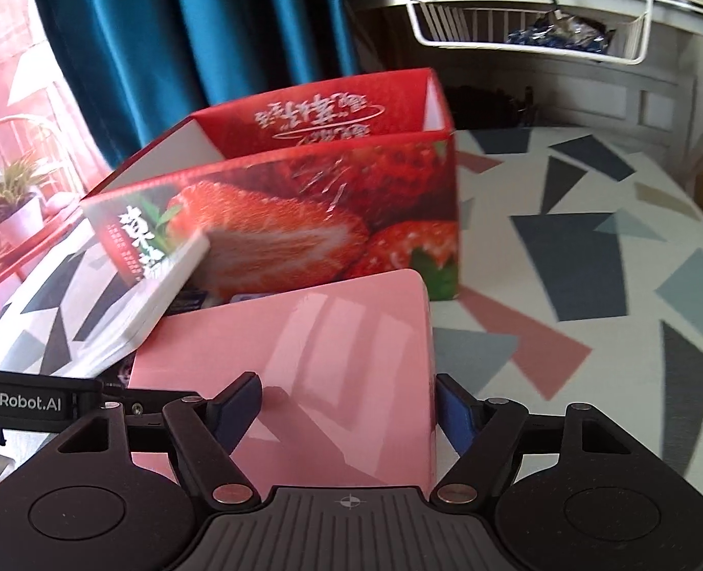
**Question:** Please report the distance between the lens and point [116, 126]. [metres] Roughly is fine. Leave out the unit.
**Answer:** 0.57

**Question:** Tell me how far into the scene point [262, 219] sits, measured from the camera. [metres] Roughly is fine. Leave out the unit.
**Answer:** 0.25

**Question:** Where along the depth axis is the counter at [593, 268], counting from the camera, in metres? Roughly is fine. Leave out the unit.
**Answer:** 0.27

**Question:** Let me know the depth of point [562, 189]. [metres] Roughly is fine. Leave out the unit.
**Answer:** 0.37

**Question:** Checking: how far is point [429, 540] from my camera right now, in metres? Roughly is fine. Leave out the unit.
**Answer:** 0.05

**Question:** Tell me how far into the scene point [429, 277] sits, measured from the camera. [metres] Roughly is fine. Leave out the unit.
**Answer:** 0.27

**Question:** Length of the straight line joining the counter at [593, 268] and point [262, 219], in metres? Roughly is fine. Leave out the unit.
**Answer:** 0.26

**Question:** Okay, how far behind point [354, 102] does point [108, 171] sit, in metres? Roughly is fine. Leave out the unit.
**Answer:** 0.50

